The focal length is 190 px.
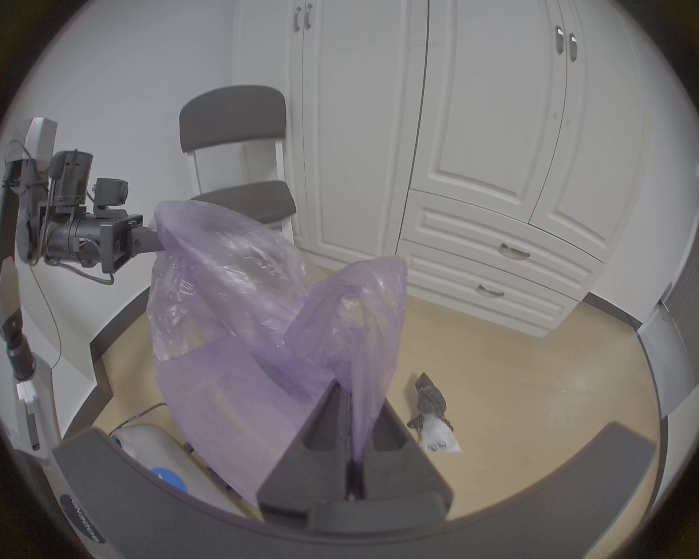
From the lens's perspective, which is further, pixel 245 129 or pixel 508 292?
pixel 508 292

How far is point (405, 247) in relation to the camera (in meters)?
0.686

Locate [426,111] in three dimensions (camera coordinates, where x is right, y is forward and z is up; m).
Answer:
(0.212, 0.392, 0.466)

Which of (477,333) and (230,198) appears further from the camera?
(477,333)

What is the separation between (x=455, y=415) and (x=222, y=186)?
1.465m

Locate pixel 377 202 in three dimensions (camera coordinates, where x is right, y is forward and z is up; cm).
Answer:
(9.7, 62.8, 27.0)

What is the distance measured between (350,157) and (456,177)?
0.345m

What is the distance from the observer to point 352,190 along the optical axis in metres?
0.638

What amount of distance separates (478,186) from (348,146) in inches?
16.74

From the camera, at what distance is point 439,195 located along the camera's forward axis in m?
0.521

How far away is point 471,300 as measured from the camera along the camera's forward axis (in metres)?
0.682

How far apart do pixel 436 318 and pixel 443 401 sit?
37.4 centimetres

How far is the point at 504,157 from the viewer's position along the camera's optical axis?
1.224ft

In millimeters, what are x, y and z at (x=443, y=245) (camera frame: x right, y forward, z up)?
(326, 610, 117)

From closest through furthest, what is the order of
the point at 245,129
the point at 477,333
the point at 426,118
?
the point at 426,118 → the point at 245,129 → the point at 477,333

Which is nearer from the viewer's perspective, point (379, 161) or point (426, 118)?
point (426, 118)

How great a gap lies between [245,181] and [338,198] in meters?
0.525

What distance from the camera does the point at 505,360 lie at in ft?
1.857

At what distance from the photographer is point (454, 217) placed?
537 mm

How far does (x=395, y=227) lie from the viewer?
2.155 feet

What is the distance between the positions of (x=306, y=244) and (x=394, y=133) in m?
0.607

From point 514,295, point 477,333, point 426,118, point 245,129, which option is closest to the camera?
point 426,118

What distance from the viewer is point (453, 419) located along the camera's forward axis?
16.86 inches
